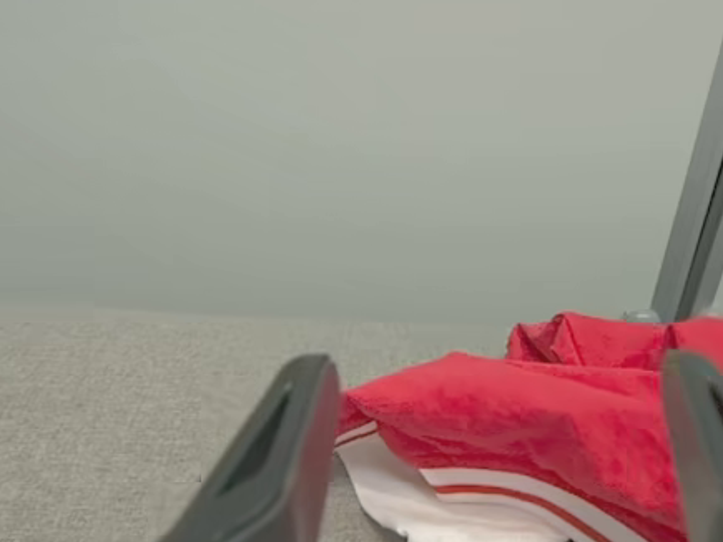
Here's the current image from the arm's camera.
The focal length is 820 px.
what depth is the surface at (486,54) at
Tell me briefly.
Roughly 608 millimeters.

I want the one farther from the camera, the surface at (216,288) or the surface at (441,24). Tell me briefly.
Farther: the surface at (216,288)

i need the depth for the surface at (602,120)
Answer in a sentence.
The depth is 631 millimeters.

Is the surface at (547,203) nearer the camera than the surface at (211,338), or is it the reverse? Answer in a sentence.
The nearer one is the surface at (211,338).

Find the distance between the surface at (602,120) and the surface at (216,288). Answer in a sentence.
I'd say 339 millimeters.

